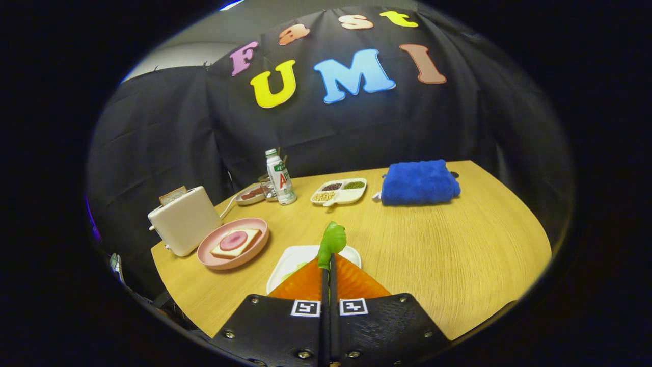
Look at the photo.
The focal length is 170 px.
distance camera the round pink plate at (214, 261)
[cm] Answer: 27.9
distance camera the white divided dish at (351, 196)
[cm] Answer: 45.8
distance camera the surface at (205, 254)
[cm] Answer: 28.9
